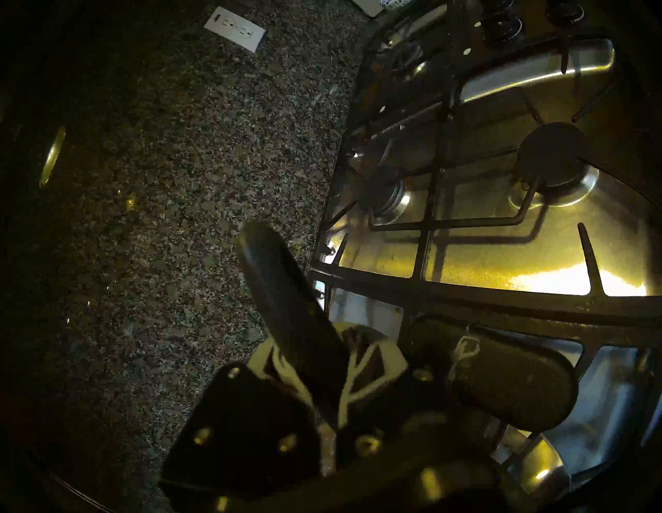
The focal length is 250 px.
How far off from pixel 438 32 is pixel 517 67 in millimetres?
194

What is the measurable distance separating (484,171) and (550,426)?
0.265 m

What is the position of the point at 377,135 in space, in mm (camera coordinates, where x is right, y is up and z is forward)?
(86, 205, 420)

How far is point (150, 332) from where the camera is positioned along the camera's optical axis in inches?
15.11

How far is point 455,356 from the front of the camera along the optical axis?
11.2 cm

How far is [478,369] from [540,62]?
0.349 m

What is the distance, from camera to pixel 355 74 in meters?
0.593

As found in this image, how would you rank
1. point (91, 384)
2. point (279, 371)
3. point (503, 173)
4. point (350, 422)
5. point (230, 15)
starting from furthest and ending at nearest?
1. point (230, 15)
2. point (91, 384)
3. point (503, 173)
4. point (279, 371)
5. point (350, 422)

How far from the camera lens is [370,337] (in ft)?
0.335

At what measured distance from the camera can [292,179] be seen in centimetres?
51.4

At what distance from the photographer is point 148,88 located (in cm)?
36.0

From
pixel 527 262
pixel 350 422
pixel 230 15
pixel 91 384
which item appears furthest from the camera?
pixel 230 15

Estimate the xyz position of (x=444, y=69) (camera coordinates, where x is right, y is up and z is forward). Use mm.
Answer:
(172, 270, 326)

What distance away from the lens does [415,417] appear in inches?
2.38

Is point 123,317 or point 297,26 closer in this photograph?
point 123,317

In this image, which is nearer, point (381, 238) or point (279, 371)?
point (279, 371)

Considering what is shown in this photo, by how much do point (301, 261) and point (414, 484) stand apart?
49.5 cm

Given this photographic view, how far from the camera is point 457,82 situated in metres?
0.307

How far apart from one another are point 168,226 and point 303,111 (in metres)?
0.359

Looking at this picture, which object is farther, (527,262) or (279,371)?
(527,262)

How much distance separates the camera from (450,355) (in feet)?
0.376

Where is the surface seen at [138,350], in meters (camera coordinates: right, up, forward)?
(-0.311, -0.158, 0.372)

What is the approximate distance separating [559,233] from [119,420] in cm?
66.6
